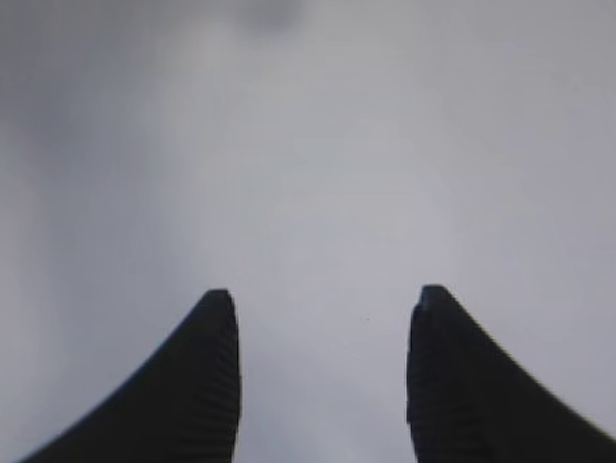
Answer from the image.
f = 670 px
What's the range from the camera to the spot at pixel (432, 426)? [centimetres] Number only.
10.5
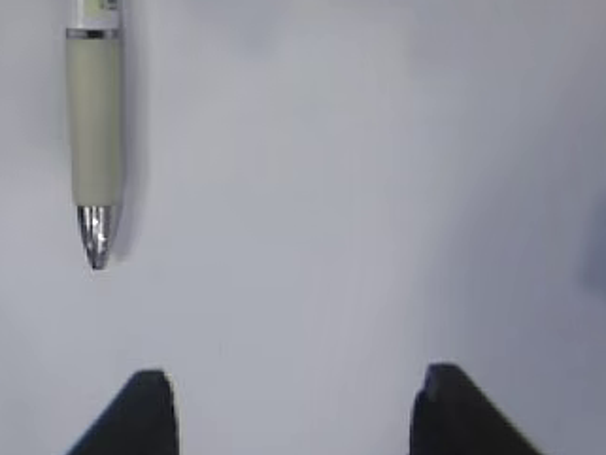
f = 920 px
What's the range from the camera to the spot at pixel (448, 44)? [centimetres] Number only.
19.9
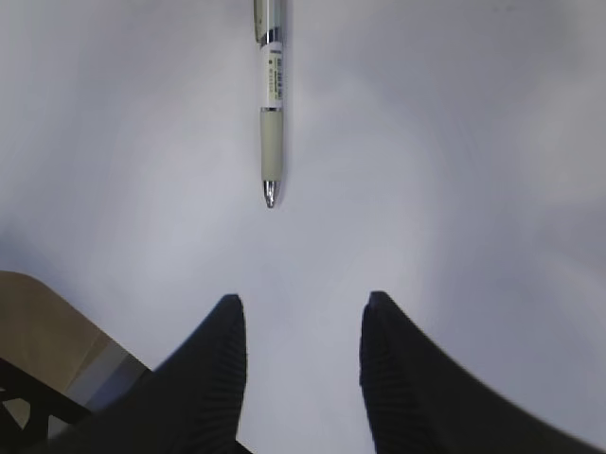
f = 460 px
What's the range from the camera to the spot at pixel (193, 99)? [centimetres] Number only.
27.3
